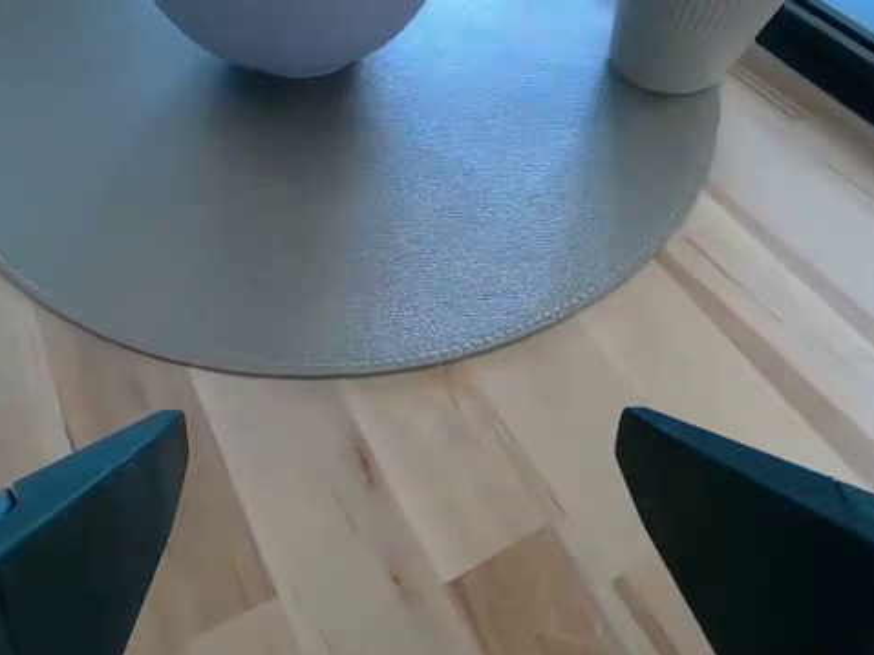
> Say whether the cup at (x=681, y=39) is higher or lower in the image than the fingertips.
higher
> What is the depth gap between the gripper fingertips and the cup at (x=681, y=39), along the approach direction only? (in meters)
0.169 meters
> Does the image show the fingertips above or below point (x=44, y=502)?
above
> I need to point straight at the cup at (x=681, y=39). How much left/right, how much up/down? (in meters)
right 0.120 meters; up 0.083 meters
